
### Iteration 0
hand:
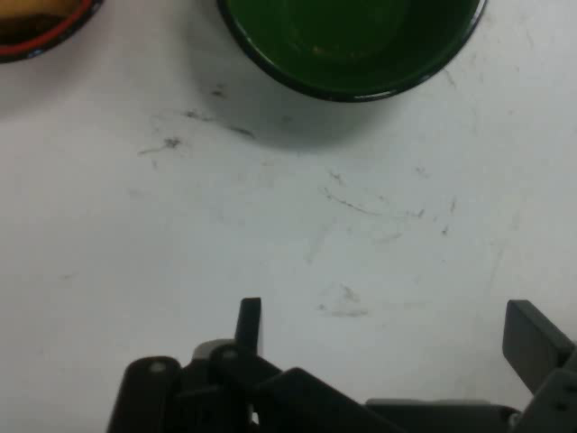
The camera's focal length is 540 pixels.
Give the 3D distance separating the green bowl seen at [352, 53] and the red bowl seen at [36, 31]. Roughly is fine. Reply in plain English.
Measured in 3D, the distance from the green bowl seen at [352, 53] to the red bowl seen at [36, 31] is 8 inches.
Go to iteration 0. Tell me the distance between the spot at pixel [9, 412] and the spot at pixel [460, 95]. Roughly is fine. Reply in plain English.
The 3D distance between the spot at pixel [9, 412] and the spot at pixel [460, 95] comes to 15 inches.
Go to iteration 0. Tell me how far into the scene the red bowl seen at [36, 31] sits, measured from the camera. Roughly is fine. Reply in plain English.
The distance between the lens and the red bowl seen at [36, 31] is 13 inches.

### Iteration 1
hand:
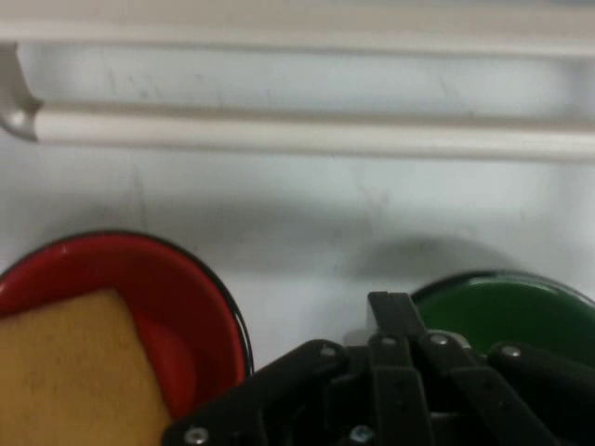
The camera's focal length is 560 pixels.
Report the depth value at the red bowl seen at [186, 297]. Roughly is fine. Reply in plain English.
Seen from the camera, the red bowl seen at [186, 297] lies at a depth of 12 inches.
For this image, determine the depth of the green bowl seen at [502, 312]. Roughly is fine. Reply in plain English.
From the lens, the green bowl seen at [502, 312] is about 12 inches away.

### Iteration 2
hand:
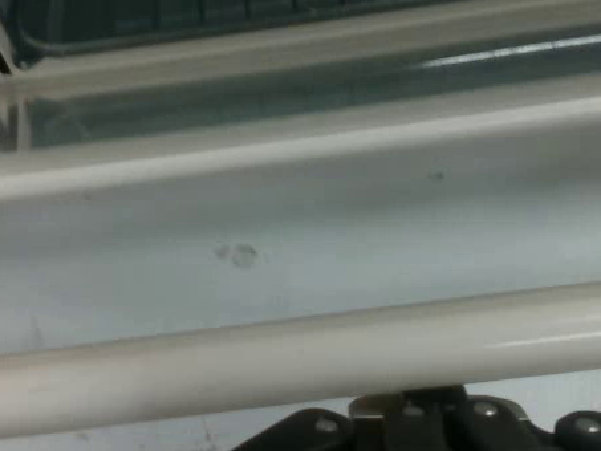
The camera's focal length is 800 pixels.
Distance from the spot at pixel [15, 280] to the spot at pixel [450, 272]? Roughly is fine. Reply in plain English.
The distance separating the spot at pixel [450, 272] and the spot at pixel [15, 280] is roughly 8 inches.
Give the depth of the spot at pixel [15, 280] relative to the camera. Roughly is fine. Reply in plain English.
In camera coordinates, the spot at pixel [15, 280] has a depth of 15 inches.

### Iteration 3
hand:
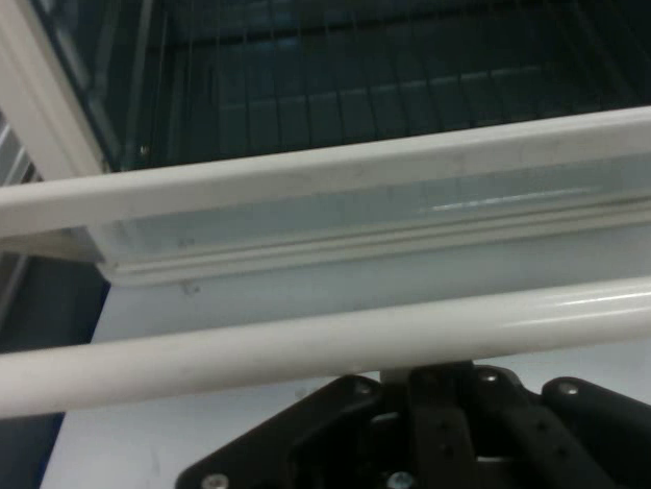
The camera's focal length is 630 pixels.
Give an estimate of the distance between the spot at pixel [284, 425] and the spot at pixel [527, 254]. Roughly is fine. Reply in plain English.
Measured in 3D, the distance from the spot at pixel [284, 425] to the spot at pixel [527, 254] is 14 inches.
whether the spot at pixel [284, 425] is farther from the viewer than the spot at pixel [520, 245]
no
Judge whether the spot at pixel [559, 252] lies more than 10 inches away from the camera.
yes
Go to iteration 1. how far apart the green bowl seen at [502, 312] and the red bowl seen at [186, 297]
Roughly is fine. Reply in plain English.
Measured in 3D, the distance from the green bowl seen at [502, 312] to the red bowl seen at [186, 297] is 7 inches.
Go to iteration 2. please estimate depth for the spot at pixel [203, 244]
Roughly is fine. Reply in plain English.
In camera coordinates, the spot at pixel [203, 244] has a depth of 15 inches.
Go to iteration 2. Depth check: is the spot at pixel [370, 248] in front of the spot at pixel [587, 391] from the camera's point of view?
no
